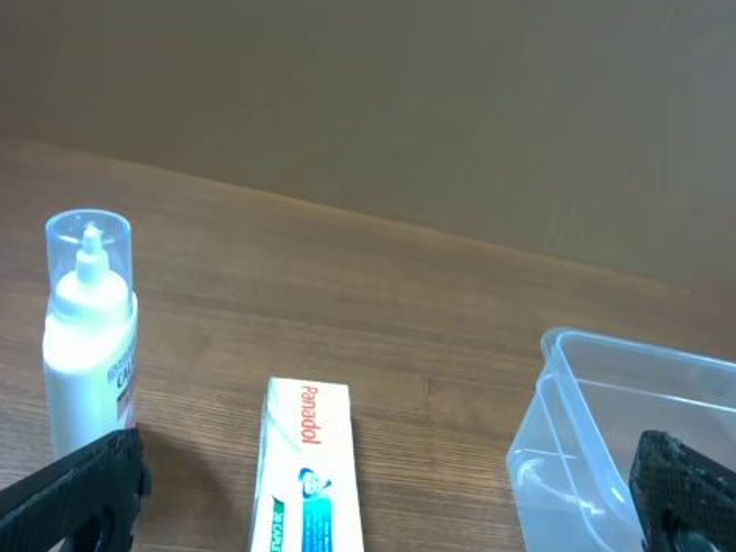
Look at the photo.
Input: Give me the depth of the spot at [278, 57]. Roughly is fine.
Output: 53 centimetres
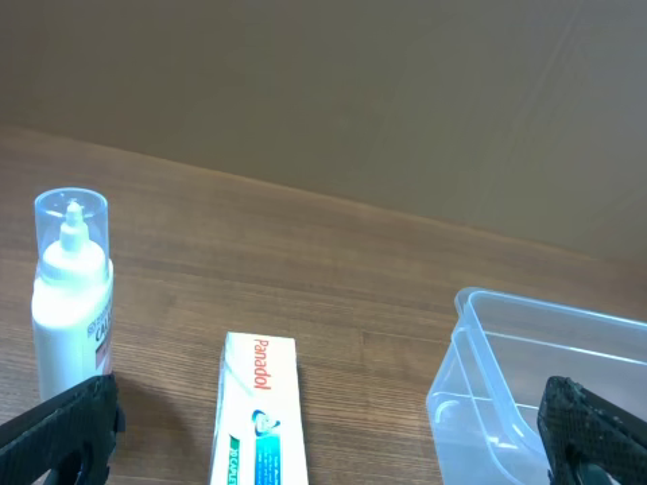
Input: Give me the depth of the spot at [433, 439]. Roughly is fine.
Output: 31 centimetres
